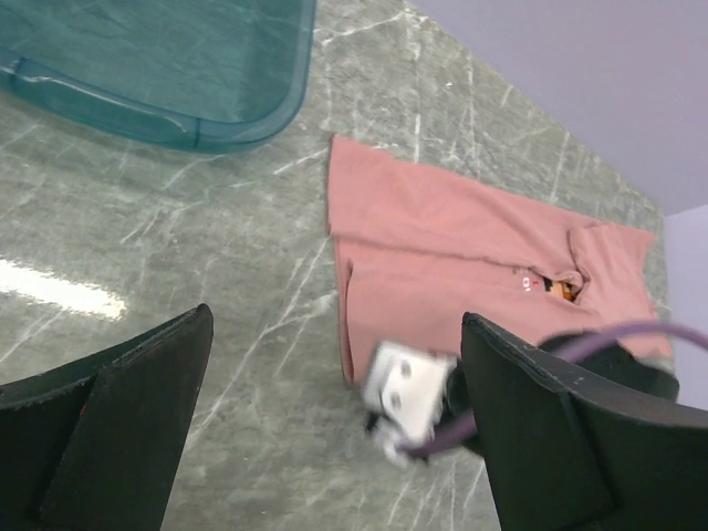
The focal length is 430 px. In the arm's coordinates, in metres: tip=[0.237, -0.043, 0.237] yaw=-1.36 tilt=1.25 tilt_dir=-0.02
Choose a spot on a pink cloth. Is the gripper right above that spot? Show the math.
Pink cloth: at (436, 246)
Where the gripper would land: (181, 362)
Gap right in the picture ≈ 0.260 m
Gap up in the picture ≈ 0.144 m
Picture right, in the arm's axes = (cos(yaw), sin(yaw)) = (cos(-1.36), sin(-1.36)) = (0.209, -0.978)
Picture up, in the arm's axes = (-sin(yaw), cos(yaw)) = (0.978, 0.209)
Move = gap right × picture right + gap up × picture up = 0.260 × (0.209, -0.978) + 0.144 × (0.978, 0.209) = (0.195, -0.224) m
Target = tip + move = (0.237, -0.043) + (0.195, -0.224) = (0.432, -0.267) m
Length of the move = √(0.195² + (-0.224)²) = 0.297 m
Lined up (within 0.02 m)? 0.297 ≥ 0.02, so no
